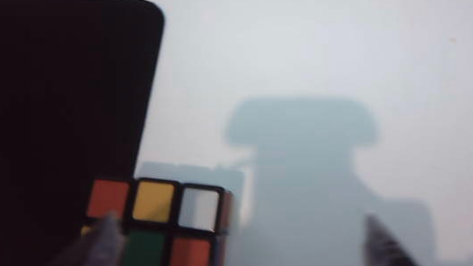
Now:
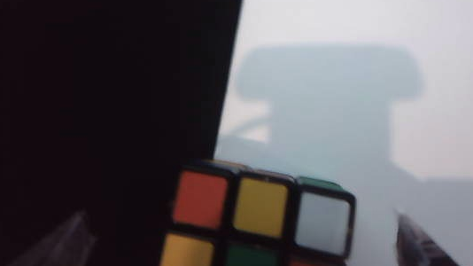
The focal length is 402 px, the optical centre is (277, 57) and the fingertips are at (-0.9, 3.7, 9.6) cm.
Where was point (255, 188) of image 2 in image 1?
[149, 188]
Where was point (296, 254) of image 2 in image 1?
[179, 232]
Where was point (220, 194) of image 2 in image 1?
[124, 194]
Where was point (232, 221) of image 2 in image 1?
[132, 213]
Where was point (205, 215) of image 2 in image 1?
[111, 210]
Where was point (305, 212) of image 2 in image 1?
[186, 202]
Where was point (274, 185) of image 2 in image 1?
[164, 184]
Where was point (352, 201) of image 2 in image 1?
[222, 192]
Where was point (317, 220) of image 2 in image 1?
[195, 207]
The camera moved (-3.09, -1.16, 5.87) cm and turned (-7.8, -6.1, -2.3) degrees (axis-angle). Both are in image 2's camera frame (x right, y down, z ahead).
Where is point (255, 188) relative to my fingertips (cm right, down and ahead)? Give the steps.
Match in image 1: (149, 188)
Lens distortion: small
Without the rotation = (149, 188) rotated by (7.8, 6.1, 2.3) degrees = (194, 123)
Disparity in y = 123 - 188 = -65 px
Pixels from centre = 123 - 57 = 66 px
Depth = (focal length * move down - pixels from centre * move ahead) / disparity = (402 * (-1.16) - 66 * 5.87) / (-65) = (-466.32 - 387.42) / (-65) = -853.74 / (-65) = 13.1 cm
Right of the camera = (x - centre x) * depth / focal length = (255 - 277) * 13.1 / 402 = -0.7 cm
Down from the camera = (y - centre y) * depth / focal length = (188 - 57) * 13.1 / 402 = 4.3 cm
Offset = (right, down, depth) - fingertips = (-0.7, 4.3, 13.1) - (-0.9, 3.7, 9.6) = (0.2, 0.6, 3.5) cm
Would the fingertips close on that exact spot? no
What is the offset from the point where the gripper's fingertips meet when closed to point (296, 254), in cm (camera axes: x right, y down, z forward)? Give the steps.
Match in image 1: (179, 232)
Lens distortion: small
Without the rotation = (179, 232) rotated by (7.8, 6.1, 2.3) degrees = (221, 164)
Disparity in y = 164 - 254 = -90 px
Pixels from centre = 164 - 57 = 107 px
Depth = (focal length * move down - pixels from centre * move ahead) / disparity = (402 * (-1.16) - 107 * 5.87) / (-90) = (-466.32 - 628.09) / (-90) = -1094.41 / (-90) = 12.2 cm
Right of the camera = (x - centre x) * depth / focal length = (296 - 277) * 12.2 / 402 = 0.6 cm
Down from the camera = (y - centre y) * depth / focal length = (254 - 57) * 12.2 / 402 = 6.0 cm
Offset = (right, down, depth) - fingertips = (0.6, 6.0, 12.2) - (-0.9, 3.7, 9.6) = (1.5, 2.3, 2.6) cm
Would the fingertips close on that exact spot? no
